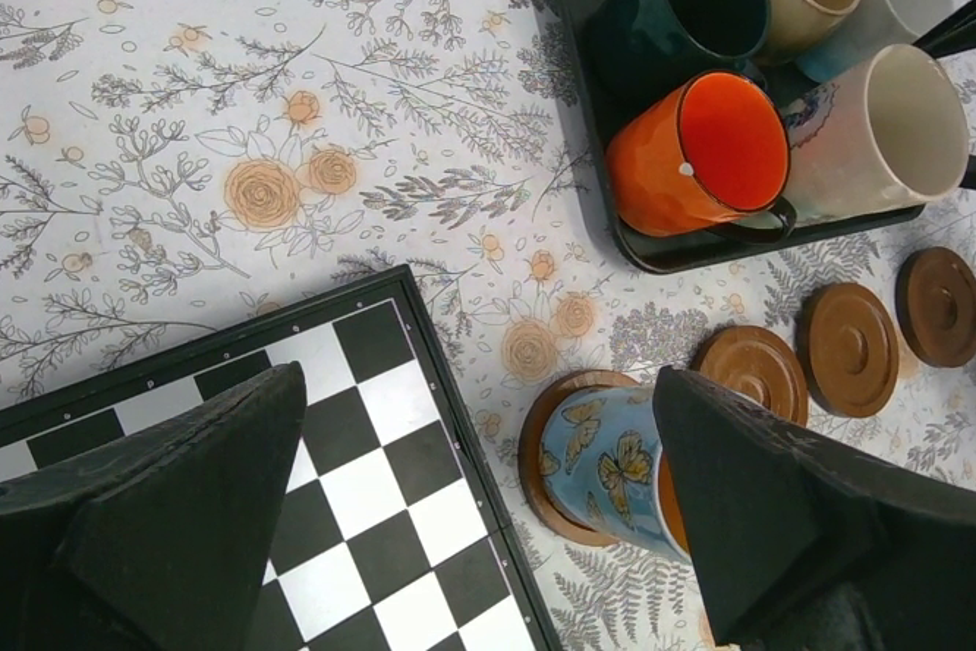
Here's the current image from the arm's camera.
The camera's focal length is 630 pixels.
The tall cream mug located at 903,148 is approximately 10 cm in width.
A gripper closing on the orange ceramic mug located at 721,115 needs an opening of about 11 cm.
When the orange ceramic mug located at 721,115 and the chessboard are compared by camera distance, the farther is the orange ceramic mug.
